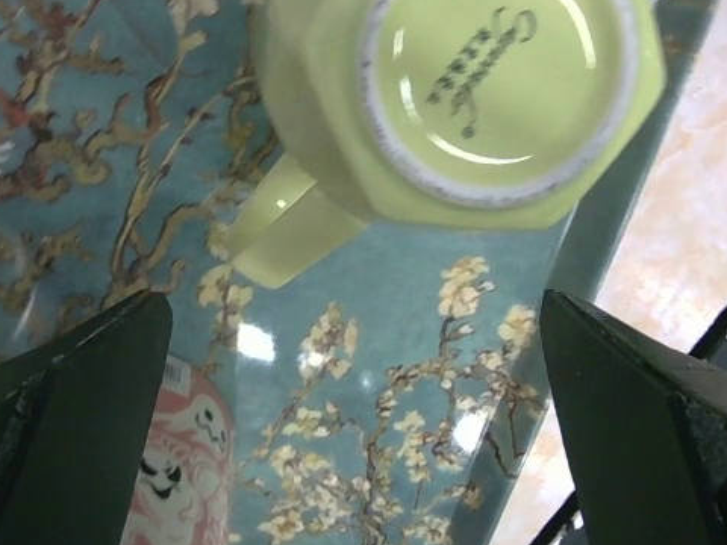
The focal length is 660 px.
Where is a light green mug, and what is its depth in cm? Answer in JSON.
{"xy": [456, 35], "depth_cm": 10.4}
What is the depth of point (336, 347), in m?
0.25
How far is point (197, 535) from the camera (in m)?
0.18
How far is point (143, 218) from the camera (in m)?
0.22
